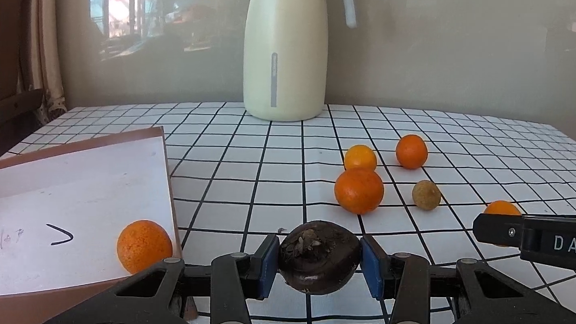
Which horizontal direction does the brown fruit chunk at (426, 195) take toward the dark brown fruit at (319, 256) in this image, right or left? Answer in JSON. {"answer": "left"}
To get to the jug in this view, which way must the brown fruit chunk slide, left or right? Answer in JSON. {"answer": "left"}
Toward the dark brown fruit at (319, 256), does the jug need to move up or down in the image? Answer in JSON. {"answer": "down"}
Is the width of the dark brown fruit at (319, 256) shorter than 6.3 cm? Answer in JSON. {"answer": true}
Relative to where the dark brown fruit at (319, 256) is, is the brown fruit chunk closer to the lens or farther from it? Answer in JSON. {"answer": "farther"}
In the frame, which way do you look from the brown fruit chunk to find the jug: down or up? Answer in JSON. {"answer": "up"}
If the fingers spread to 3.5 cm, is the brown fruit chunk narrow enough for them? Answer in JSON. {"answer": true}
